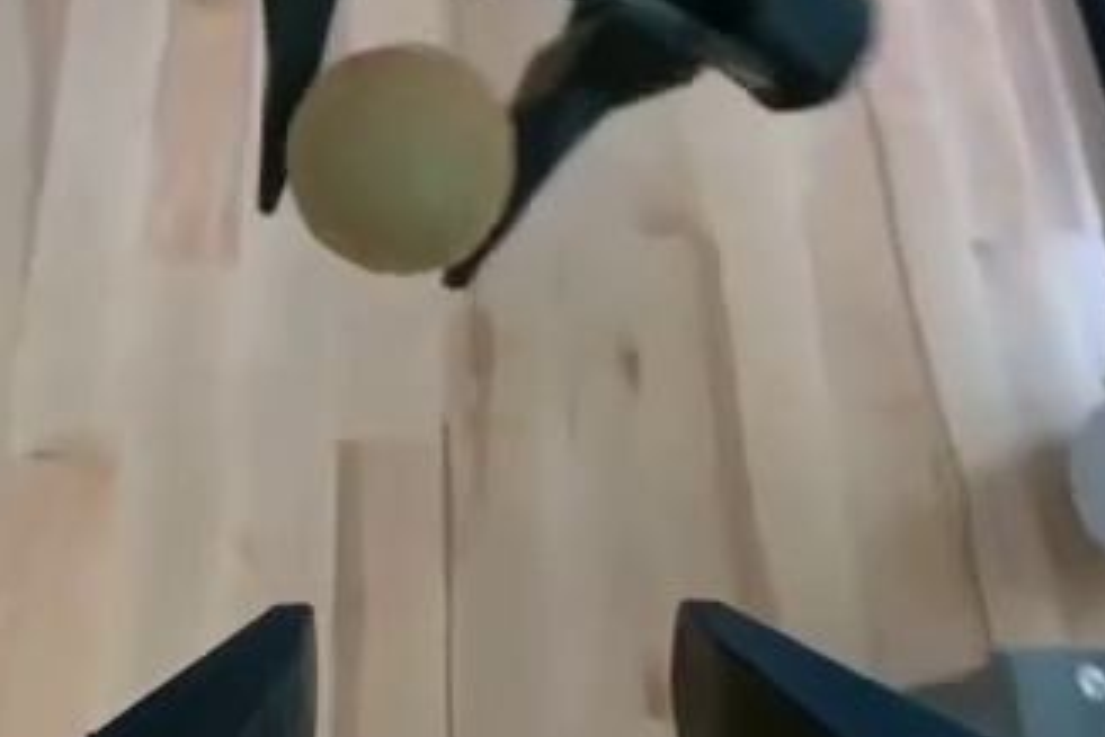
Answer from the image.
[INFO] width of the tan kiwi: 0.049m
